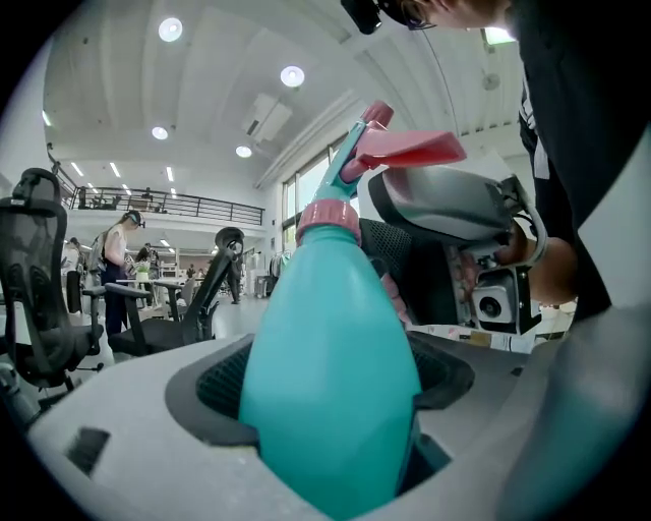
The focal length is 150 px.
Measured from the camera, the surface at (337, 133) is 3.45 metres away.
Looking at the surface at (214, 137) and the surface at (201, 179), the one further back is the surface at (201, 179).
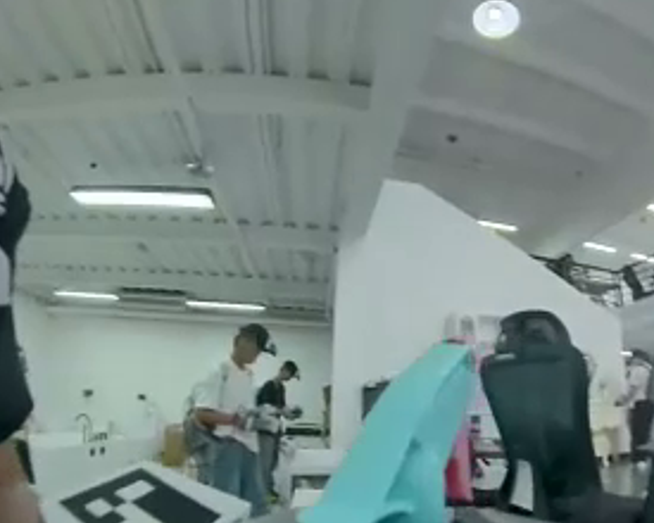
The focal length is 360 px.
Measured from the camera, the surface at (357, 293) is 3.35 metres away.
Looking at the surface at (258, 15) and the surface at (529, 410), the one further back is the surface at (258, 15).
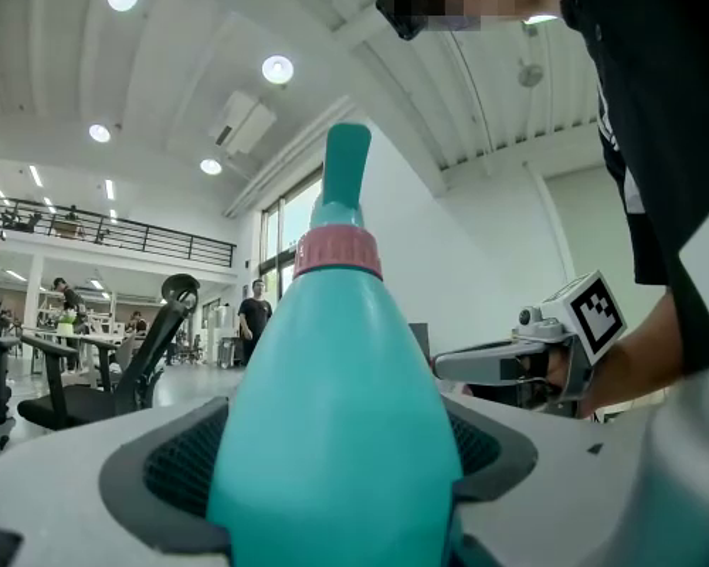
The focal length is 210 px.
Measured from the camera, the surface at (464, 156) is 2.18 metres away.
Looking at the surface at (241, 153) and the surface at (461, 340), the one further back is the surface at (241, 153).
